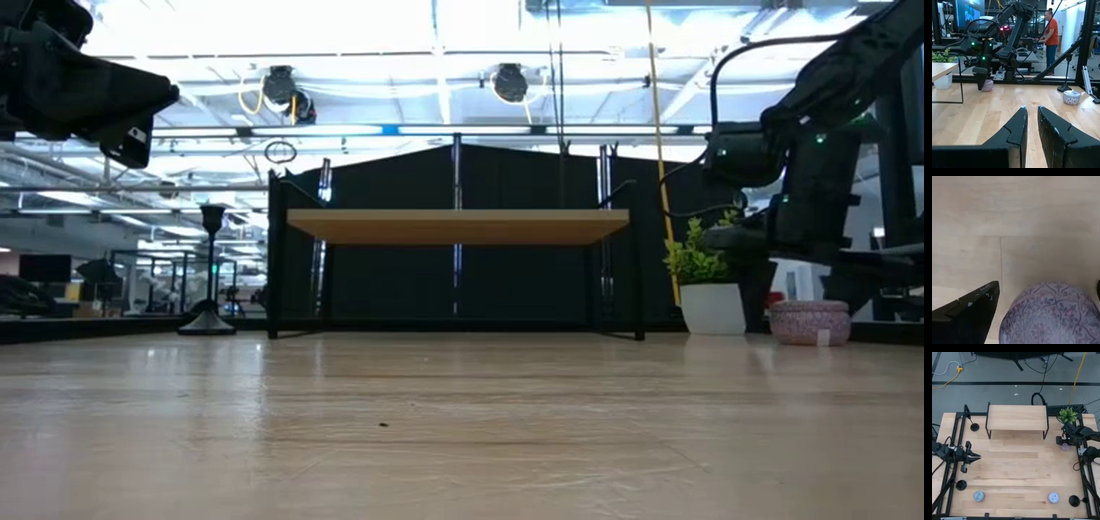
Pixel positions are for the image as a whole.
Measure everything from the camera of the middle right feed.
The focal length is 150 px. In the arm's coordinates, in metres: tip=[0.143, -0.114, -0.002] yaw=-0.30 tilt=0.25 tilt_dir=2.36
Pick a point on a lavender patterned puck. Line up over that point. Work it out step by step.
Lavender patterned puck: at (1053, 313)
Where the gripper would land: (1047, 286)
Error right in the picture ≈ 0.008 m
Error up in the picture ≈ 0.002 m
Picture right, in the arm's axes = (cos(yaw), sin(yaw)) = (cos(-0.30), sin(-0.30)) = (0.955, -0.296)
Picture up, in the arm's axes = (-sin(yaw), cos(yaw)) = (0.296, 0.955)
Move = error right × picture right + error up × picture up = 0.008 × (0.955, -0.296) + 0.002 × (0.296, 0.955) = (0.008, 0.000) m
Goal = tip + move = (0.143, -0.114) + (0.008, 0.000) = (0.151, -0.114) m
Distance to move = √(0.008² + 0.000²) = 0.008 m
Already lined up (within 0.02 m)? 0.008 < 0.02, so yes
